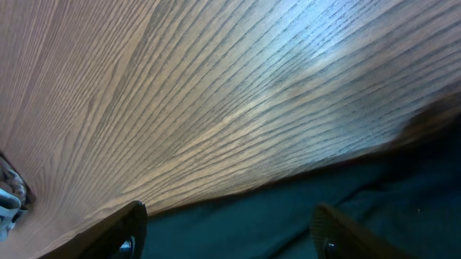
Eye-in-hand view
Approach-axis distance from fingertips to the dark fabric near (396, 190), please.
Close to 7.0 centimetres.
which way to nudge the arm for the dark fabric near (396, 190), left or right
That's right.
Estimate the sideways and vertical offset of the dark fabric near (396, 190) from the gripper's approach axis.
It's 12.7 centimetres right and 4.5 centimetres down.
